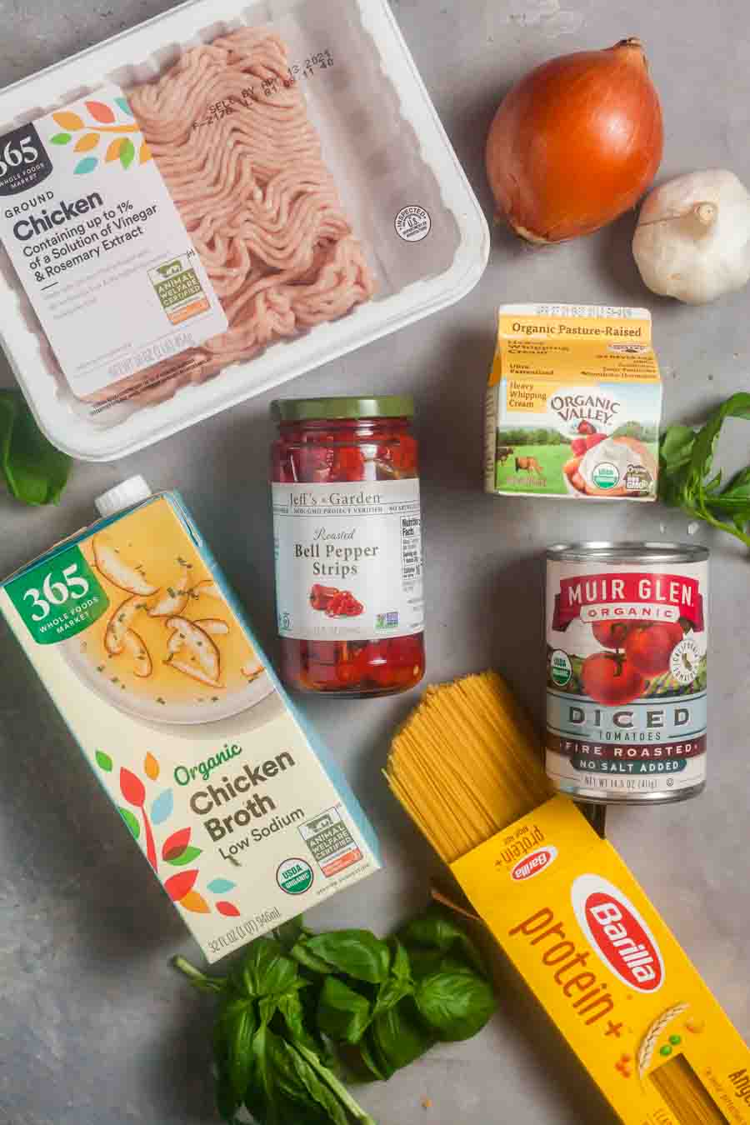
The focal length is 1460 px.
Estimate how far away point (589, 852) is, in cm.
67.7
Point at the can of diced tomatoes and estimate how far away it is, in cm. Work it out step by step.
Pixel: (625, 671)
Edge pixels: (625, 545), (627, 801)
Size in pixels = sqrt((627 - 625)^2 + (801 - 545)^2) = 256 px
True size: about 11.1 cm
Distance from the camera = focal length * true size / size in pixels = 1460 * 11.1 / 256 = 63.3 cm
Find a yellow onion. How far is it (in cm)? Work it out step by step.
Pixel: (575, 143)
Edge pixels: (517, 231), (640, 44)
Size in pixels = sqrt((640 - 517)^2 + (231 - 44)^2) = 224 px
True size: about 10.0 cm
Distance from the camera = focal length * true size / size in pixels = 1460 * 10.0 / 224 = 65.2 cm
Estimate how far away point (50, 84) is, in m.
0.644
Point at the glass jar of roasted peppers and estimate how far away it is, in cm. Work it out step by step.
Pixel: (347, 546)
Edge pixels: (341, 399), (354, 694)
Size in pixels = sqrt((354 - 341)^2 + (694 - 399)^2) = 295 px
True size: about 13.0 cm
Distance from the camera = focal length * true size / size in pixels = 1460 * 13.0 / 295 = 64.3 cm
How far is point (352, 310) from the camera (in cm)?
65.9
